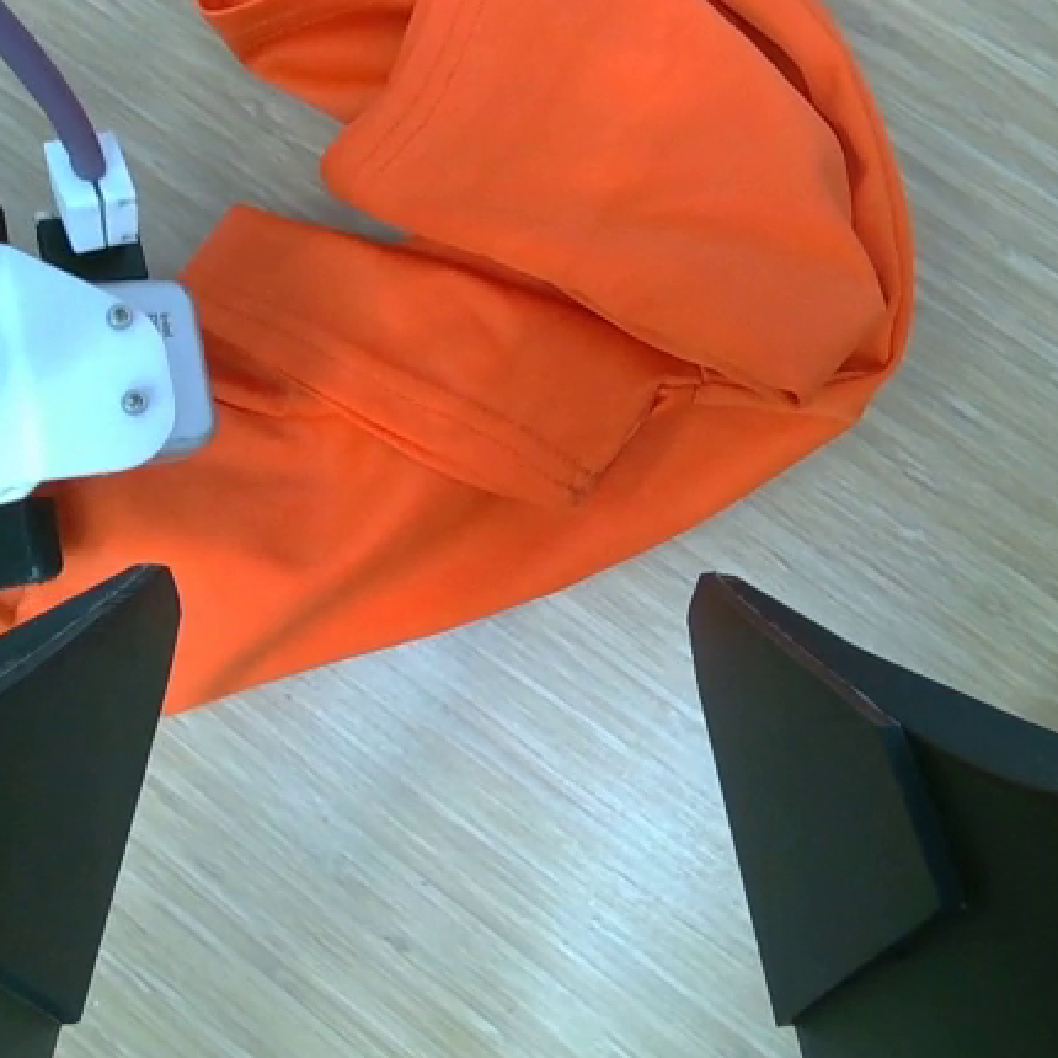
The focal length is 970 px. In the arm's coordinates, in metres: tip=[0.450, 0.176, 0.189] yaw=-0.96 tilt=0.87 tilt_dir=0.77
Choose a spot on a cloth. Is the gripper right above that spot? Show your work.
Cloth: at (606, 114)
Where the gripper would land: (521, 529)
Gap right in the image: about 0.024 m
Gap up in the image: about 0.116 m
Image right, in the arm's axes = (cos(yaw), sin(yaw)) = (cos(-0.96), sin(-0.96)) = (0.574, -0.819)
Image up, in the arm's axes = (-sin(yaw), cos(yaw)) = (0.819, 0.574)
Move = gap right * image right + gap up * image up = 0.024 * (0.574, -0.819) + 0.116 * (0.819, 0.574) = (0.109, 0.047) m
Goal = tip + move = (0.450, 0.176) + (0.109, 0.047) = (0.559, 0.223) m
Distance to move = sqrt(0.109^2 + 0.047^2) = 0.119 m
Lined up (within 0.02 m)? 0.119 >= 0.02, so no
